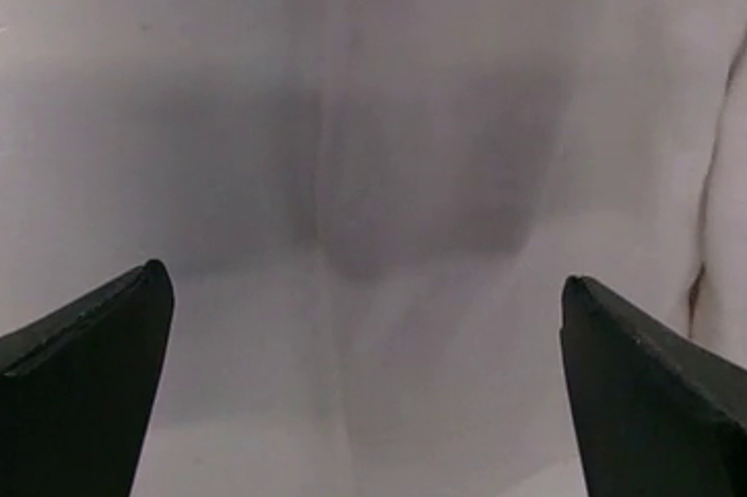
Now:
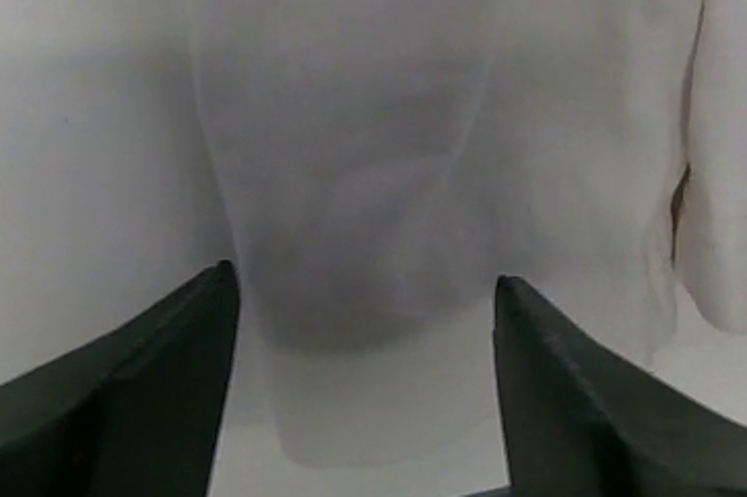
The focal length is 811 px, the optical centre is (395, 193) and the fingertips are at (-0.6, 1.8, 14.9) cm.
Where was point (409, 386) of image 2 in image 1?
[466, 442]
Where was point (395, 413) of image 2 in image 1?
[450, 466]
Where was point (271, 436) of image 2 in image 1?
[348, 483]
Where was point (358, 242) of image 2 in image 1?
[434, 317]
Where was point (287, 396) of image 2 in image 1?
[361, 448]
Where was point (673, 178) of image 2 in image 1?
[691, 275]
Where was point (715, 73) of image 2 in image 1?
[727, 190]
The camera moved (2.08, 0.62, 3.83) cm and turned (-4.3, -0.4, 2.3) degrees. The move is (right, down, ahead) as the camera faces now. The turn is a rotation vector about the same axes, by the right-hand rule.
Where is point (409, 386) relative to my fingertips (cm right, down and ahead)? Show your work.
In image 1: (466, 442)
Lens distortion: small
With the camera's turn undone = (466, 442) rotated by (4.3, 0.4, -2.3) degrees = (479, 374)
Shift in x = 479 - 409 = 70 px
Pixels from centre = 479 - 395 = 84 px
Depth = (focal length · move right - pixels from centre · move ahead) / shift = (811 · 2.08 - 84 · 3.83) / 70 = (1686.88 - 321.72) / 70 = 1365.16 / 70 = 19.5 cm
Right of the camera = (x - centre x) · depth / focal length = (409 - 395) · 19.5 / 811 = 0.3 cm
Down from the camera = (y - centre y) · depth / focal length = (386 - 193) · 19.5 / 811 = 4.6 cm
From the fingertips = (right, down, depth) - fingertips = (0.3, 4.6, 19.5) - (-0.6, 1.8, 14.9) = (0.9, 2.8, 4.6) cm
Between the fingers? no
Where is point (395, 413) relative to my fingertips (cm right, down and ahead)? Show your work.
In image 1: (450, 466)
Lens distortion: small
With the camera's turn undone = (450, 466) rotated by (4.3, 0.4, -2.3) degrees = (464, 397)
Shift in x = 464 - 395 = 69 px
Pixels from centre = 464 - 395 = 69 px
Depth = (focal length · move right - pixels from centre · move ahead) / shift = (811 · 2.08 - 69 · 3.83) / 69 = (1686.88 - 264.27) / 69 = 1422.61 / 69 = 20.6 cm
Right of the camera = (x - centre x) · depth / focal length = (395 - 395) · 20.6 / 811 = 0.0 cm
Down from the camera = (y - centre y) · depth / focal length = (413 - 193) · 20.6 / 811 = 5.6 cm
From the fingertips = (right, down, depth) - fingertips = (0.0, 5.6, 20.6) - (-0.6, 1.8, 14.9) = (0.6, 3.8, 5.7) cm
Between the fingers? no
